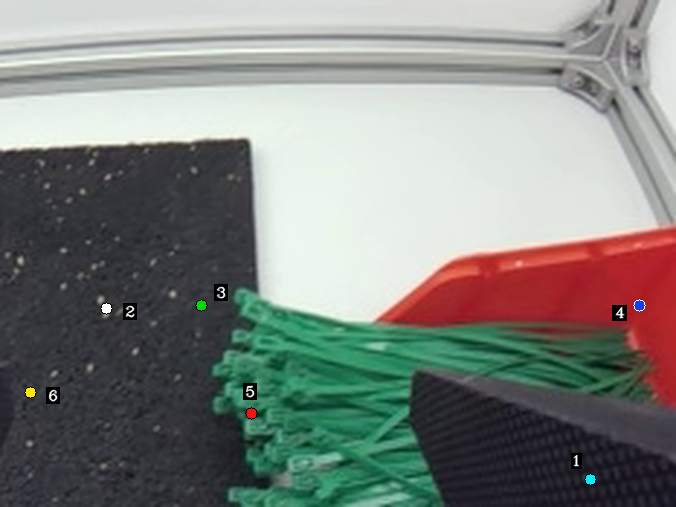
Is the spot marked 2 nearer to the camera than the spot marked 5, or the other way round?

the spot marked 5

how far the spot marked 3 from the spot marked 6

Around 5.0 inches.

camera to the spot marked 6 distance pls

15.1 inches, roughly.

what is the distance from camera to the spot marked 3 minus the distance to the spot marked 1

Depth difference is 14.3 inches.

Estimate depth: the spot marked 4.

17.0 inches from the camera.

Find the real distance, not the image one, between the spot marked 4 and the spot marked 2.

approx 14.5 inches

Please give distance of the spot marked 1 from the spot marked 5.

Looks like 10.4 inches.

